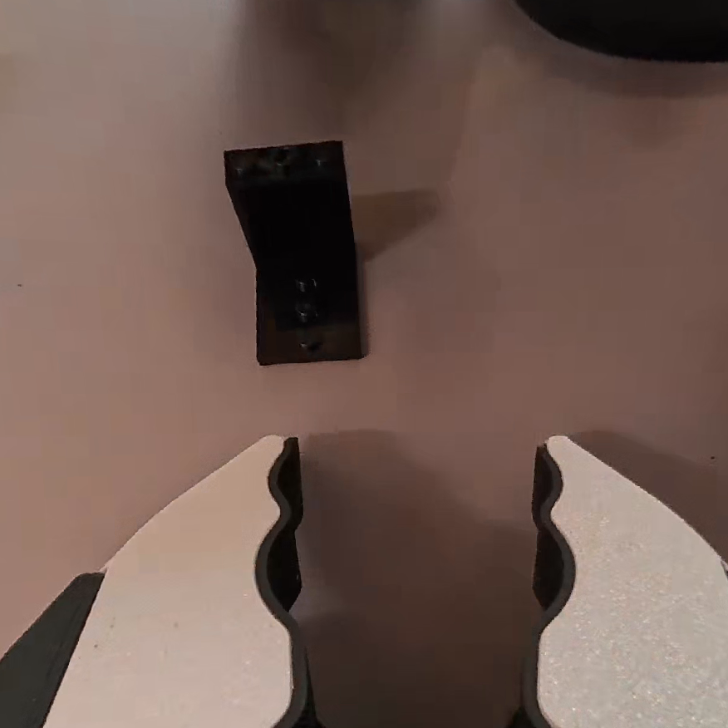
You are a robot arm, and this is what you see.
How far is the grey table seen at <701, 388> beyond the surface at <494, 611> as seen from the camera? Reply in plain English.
The grey table seen at <701, 388> is farther by 20 millimeters.
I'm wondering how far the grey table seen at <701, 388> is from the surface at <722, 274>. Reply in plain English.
They're about 32 millimeters apart.
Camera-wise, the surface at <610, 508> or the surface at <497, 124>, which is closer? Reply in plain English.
It looks like the surface at <610, 508> is nearer.
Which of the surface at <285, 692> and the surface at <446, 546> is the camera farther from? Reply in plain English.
The surface at <446, 546> lies farther out.
